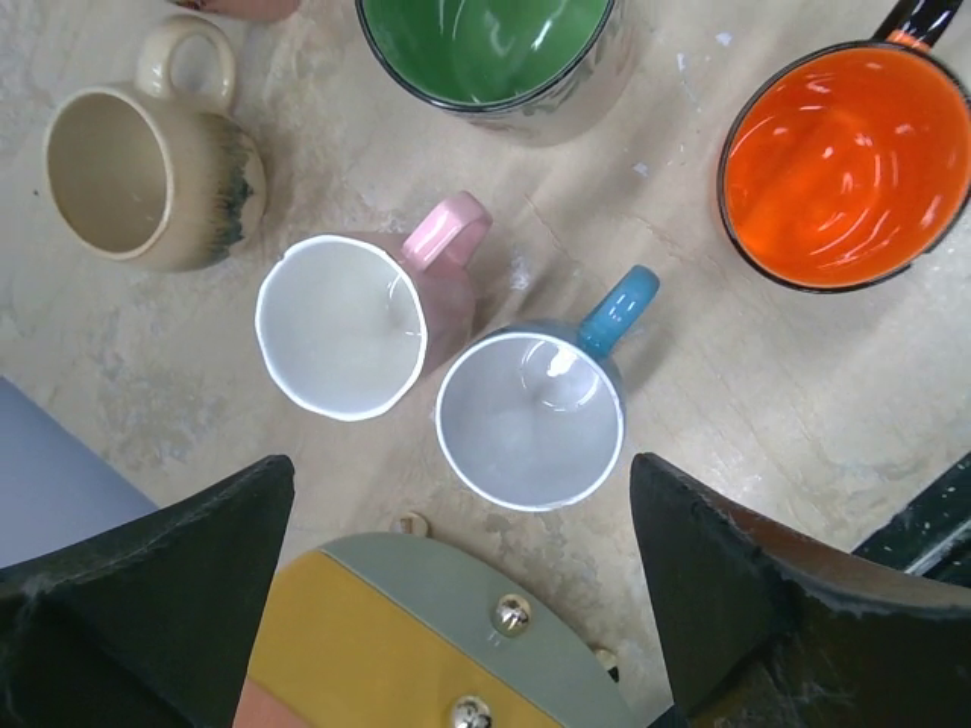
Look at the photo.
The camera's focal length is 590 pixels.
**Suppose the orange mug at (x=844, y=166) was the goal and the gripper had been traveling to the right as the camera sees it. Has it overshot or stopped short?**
stopped short

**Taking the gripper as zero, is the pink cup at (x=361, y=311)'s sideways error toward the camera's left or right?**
left

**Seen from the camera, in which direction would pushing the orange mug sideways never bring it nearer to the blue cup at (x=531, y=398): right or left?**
right

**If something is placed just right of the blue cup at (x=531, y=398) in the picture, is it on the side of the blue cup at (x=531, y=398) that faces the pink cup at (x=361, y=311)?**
no

